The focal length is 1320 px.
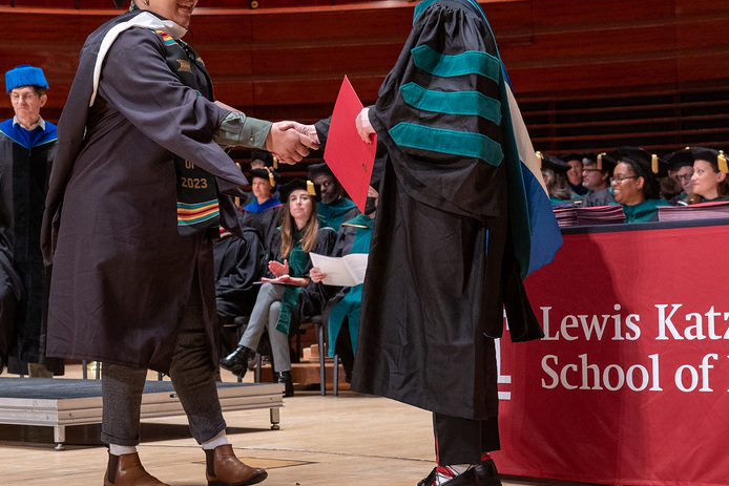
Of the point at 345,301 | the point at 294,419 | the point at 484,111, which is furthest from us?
the point at 345,301

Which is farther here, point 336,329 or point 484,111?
point 336,329

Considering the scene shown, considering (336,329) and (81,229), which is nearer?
(81,229)

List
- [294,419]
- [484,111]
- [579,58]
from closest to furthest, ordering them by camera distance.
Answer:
1. [484,111]
2. [294,419]
3. [579,58]

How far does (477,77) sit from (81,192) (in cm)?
113

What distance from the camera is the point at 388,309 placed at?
10.9 feet

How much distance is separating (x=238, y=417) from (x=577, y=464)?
3.00 metres

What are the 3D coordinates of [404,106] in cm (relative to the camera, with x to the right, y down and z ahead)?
(10, -33, 322)

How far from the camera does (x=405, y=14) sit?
1198 centimetres

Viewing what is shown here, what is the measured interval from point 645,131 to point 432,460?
7970 mm

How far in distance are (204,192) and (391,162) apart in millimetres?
578

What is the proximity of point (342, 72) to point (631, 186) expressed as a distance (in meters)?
4.71

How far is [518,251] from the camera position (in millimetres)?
3325

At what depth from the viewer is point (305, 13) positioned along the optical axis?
1204cm

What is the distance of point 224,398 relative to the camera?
5.32 meters

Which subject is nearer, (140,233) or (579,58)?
(140,233)

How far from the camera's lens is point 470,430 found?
3.22 metres

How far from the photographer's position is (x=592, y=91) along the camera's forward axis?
38.8ft

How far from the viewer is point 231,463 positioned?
144 inches

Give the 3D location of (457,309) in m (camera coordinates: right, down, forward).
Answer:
(0.22, 0.16, 3.20)

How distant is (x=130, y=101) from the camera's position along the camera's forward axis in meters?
3.46

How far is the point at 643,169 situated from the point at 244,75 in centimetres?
523

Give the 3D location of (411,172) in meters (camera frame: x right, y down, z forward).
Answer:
(0.11, -0.17, 3.22)
